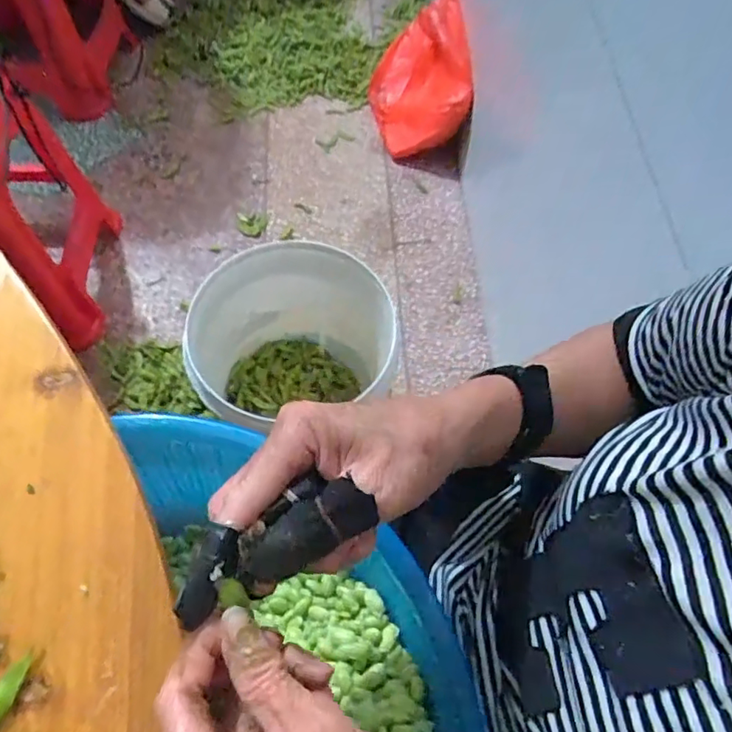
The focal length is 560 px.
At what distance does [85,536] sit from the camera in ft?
0.912

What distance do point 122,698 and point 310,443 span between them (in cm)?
14.8

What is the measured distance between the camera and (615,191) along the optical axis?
162.4 cm

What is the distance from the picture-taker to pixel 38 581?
26.7 cm

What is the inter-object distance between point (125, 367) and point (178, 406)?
165mm

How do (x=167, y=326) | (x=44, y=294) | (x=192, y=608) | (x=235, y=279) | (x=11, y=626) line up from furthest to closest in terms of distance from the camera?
(x=167, y=326), (x=44, y=294), (x=235, y=279), (x=11, y=626), (x=192, y=608)

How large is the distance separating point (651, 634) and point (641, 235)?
152.6 cm

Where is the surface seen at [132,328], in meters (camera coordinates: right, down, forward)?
(-0.523, -0.084, 1.213)

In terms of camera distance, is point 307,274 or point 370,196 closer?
point 307,274

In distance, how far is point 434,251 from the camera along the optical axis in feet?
4.478

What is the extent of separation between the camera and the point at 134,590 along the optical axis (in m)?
0.270

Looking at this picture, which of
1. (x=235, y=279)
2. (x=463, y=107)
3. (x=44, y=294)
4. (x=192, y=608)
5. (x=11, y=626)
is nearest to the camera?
(x=192, y=608)

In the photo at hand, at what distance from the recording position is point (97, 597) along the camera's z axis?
266mm

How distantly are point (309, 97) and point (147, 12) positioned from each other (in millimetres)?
474

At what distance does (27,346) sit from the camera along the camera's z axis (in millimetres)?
317

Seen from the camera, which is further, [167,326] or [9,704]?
[167,326]

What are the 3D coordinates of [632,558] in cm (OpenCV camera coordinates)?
(11.8, 8.5, 25.8)

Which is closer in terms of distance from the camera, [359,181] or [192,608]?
[192,608]

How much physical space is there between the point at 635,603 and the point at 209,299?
2.568 feet

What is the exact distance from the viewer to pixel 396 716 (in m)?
0.327

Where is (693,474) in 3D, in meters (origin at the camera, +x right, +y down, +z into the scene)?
(0.137, 0.045, 0.246)

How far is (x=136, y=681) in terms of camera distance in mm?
253
